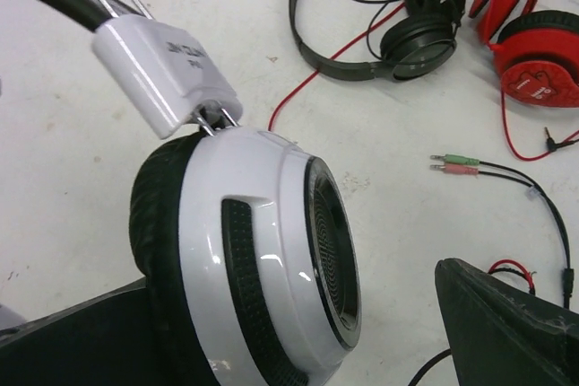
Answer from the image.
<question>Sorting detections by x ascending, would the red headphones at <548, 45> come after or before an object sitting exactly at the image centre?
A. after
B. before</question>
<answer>A</answer>
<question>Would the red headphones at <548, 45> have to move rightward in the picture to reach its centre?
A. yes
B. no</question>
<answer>B</answer>
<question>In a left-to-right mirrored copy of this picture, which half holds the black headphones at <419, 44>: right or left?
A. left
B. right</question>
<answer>A</answer>
